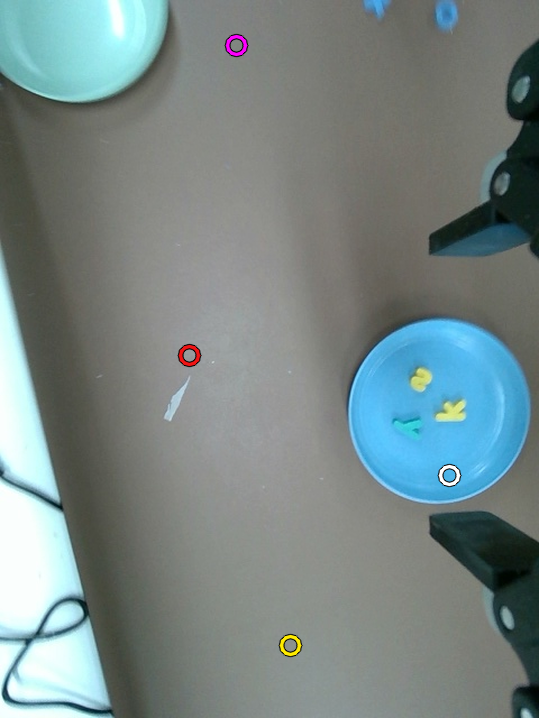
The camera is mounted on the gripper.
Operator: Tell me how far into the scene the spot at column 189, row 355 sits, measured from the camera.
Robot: about 481 millimetres
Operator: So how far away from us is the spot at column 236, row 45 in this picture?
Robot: about 476 millimetres
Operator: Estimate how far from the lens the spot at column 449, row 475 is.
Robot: about 477 millimetres
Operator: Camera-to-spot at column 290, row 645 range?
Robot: about 490 millimetres
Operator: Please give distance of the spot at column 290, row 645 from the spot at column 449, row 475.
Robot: about 265 millimetres
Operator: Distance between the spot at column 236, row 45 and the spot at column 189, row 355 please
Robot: about 346 millimetres
